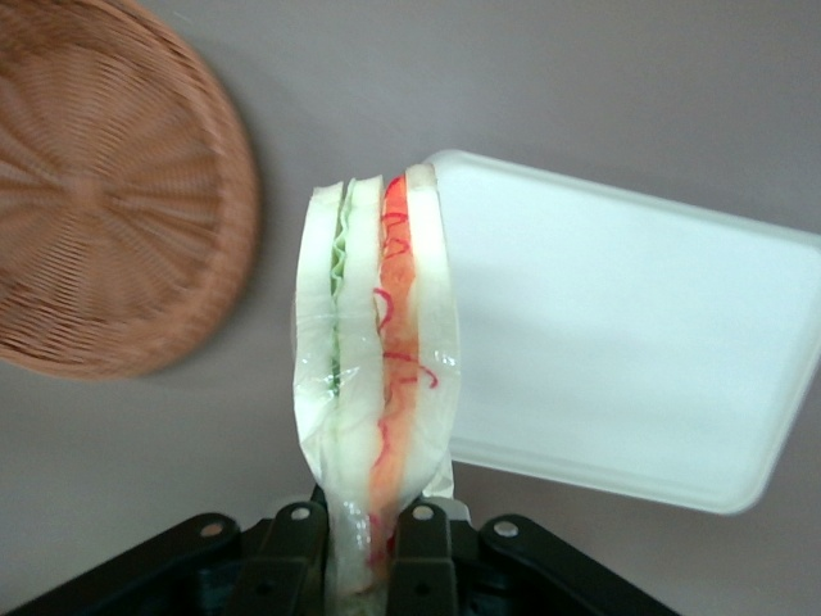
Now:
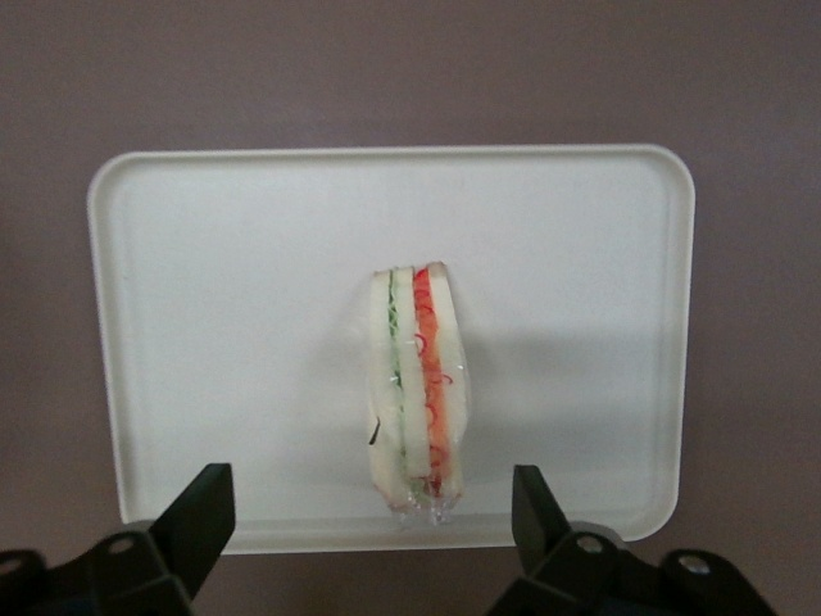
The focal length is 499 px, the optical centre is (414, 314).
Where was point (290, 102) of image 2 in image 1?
[580, 143]
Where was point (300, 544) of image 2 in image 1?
[481, 459]
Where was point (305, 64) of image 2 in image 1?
[600, 119]
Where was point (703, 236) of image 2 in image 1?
out of view
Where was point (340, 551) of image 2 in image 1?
[507, 470]
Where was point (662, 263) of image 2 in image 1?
[802, 326]
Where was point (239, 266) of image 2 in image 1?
[504, 252]
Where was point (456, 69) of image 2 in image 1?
[706, 151]
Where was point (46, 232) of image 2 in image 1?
hidden
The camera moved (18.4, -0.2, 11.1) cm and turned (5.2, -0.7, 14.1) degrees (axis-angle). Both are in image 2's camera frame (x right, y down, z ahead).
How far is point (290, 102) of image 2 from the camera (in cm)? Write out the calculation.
Match in image 1: (580, 143)
Lens distortion: small
Corrected for the turn = (580, 143) rotated by (-5.2, 0.7, -14.1) degrees = (542, 157)
Shift in x = 542 - 290 = 252 px
Pixels from centre = 542 - 414 = 128 px
Depth = (focal length × move right - pixels from centre × move ahead) / shift = (499 × 18.4 - 128 × 11.1) / 252 = (9181.6 - 1420.8) / 252 = 7760.8 / 252 = 30.8 cm
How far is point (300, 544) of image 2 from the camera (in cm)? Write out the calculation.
Match in image 1: (481, 459)
Lens distortion: small
Corrected for the turn = (481, 459) rotated by (-5.2, 0.7, -14.1) degrees = (529, 487)
Shift in x = 529 - 300 = 229 px
Pixels from centre = 529 - 414 = 115 px
Depth = (focal length × move right - pixels from centre × move ahead) / shift = (499 × 18.4 - 115 × 11.1) / 229 = (9181.6 - 1276.5) / 229 = 7905.1 / 229 = 34.5 cm
